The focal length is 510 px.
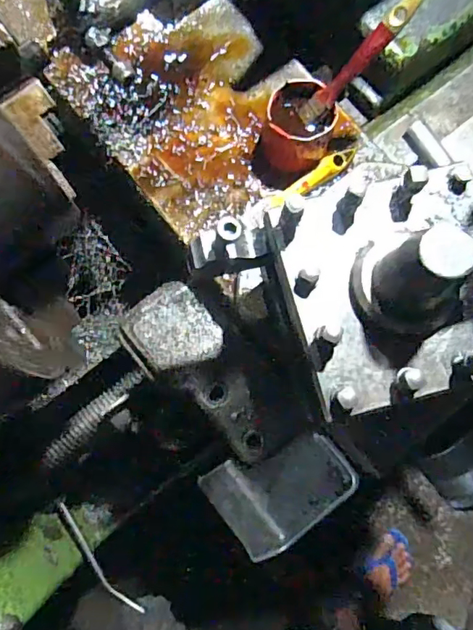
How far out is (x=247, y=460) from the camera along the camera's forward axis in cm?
51.1

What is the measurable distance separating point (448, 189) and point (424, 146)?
4.14 inches

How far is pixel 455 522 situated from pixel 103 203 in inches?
45.77

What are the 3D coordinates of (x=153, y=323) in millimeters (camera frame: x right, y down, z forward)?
(-84, 8, 520)

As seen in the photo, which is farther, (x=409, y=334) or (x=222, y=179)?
(x=222, y=179)

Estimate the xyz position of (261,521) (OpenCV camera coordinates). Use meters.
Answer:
(0.025, 0.207, 0.519)

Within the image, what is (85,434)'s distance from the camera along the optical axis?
0.621 m

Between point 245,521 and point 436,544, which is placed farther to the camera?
point 436,544

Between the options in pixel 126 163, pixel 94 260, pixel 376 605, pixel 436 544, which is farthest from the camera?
pixel 436 544

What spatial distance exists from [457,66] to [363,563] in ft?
3.472

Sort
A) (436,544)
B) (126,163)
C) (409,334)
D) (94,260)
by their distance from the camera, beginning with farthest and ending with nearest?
(436,544) > (94,260) > (126,163) > (409,334)

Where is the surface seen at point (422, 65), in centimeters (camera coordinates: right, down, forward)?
(20.7, -27.8, 57.0)

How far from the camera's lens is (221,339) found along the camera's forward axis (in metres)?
0.521

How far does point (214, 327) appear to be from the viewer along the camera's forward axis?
20.57 inches

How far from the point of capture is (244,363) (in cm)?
51.9

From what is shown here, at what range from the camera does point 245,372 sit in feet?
1.703

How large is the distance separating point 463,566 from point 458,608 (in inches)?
3.79

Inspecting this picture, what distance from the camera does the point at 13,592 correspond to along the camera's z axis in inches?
21.84

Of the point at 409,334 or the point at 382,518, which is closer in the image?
the point at 409,334

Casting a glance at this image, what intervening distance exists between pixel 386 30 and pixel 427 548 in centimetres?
127.2

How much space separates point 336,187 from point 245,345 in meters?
0.178

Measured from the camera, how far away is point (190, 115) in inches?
20.33

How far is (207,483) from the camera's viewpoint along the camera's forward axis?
554 mm
